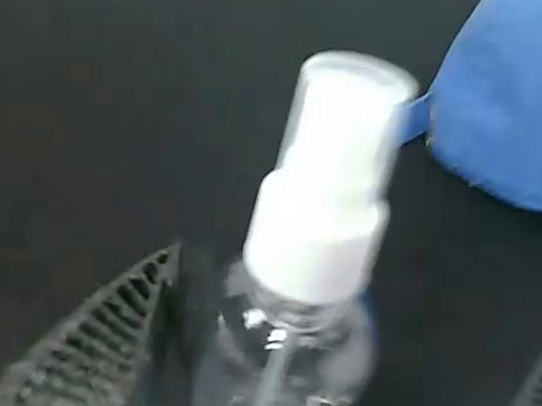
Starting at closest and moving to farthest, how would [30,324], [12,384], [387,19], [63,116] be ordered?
1. [12,384]
2. [30,324]
3. [63,116]
4. [387,19]

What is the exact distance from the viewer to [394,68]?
11.87 inches

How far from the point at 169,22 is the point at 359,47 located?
0.333ft

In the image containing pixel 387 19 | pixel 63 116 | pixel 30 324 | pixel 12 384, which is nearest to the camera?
pixel 12 384

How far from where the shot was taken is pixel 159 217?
237 millimetres

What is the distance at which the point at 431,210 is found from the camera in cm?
25.1

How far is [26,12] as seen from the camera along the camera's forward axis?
0.966 ft

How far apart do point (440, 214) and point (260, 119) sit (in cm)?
9.0

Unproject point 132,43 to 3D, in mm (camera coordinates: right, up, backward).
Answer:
(-70, 81, -290)

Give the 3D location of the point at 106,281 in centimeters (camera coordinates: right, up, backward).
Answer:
(-6.1, -2.9, -21.9)

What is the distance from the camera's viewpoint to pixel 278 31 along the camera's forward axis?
308 mm

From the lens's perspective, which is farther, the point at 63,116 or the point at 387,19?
the point at 387,19

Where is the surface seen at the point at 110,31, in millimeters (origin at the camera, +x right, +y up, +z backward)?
(-83, 88, -293)

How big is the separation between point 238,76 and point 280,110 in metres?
0.030

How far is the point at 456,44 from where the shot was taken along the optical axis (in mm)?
246

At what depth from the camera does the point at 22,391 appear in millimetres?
89

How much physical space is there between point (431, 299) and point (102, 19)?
21.0 cm

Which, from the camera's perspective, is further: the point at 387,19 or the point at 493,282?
the point at 387,19

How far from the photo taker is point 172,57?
0.945 ft

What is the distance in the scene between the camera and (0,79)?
268 millimetres

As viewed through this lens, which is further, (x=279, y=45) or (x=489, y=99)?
(x=279, y=45)

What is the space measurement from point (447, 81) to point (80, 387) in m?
0.204

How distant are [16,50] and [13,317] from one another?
0.139 meters
